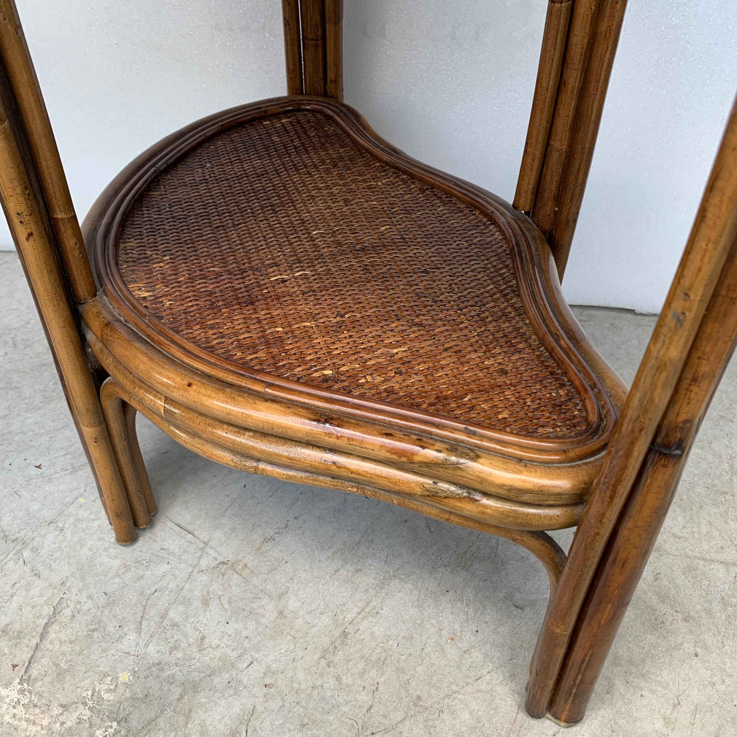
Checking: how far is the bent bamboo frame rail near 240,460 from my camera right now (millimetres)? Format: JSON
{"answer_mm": 932}
